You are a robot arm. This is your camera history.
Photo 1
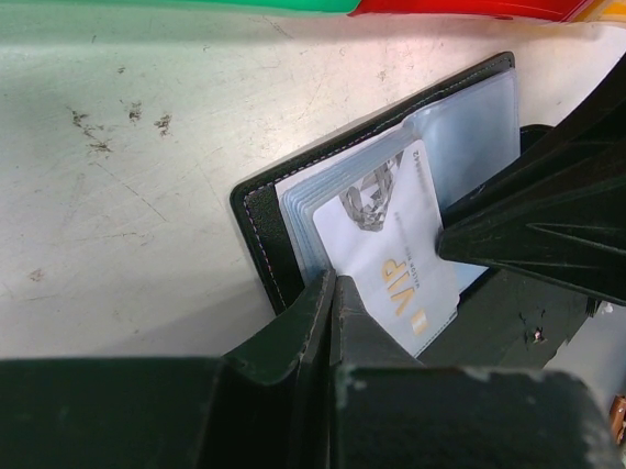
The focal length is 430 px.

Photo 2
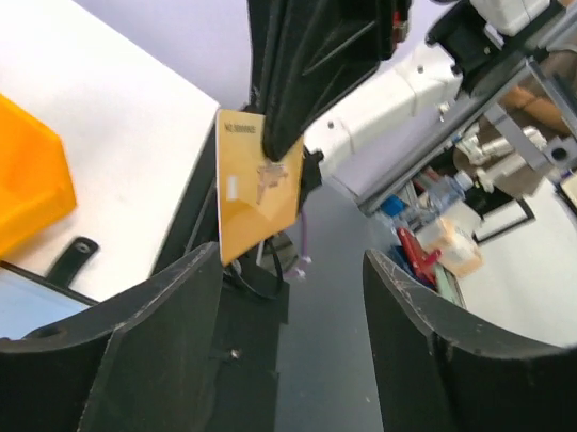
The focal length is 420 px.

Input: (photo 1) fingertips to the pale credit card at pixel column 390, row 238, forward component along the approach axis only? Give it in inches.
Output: 0.8 in
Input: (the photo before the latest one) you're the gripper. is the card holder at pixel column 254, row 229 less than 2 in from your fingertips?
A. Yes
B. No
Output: A.
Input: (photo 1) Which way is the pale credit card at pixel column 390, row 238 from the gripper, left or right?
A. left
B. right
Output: B.
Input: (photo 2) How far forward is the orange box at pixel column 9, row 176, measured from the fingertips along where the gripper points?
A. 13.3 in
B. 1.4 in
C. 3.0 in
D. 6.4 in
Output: D.
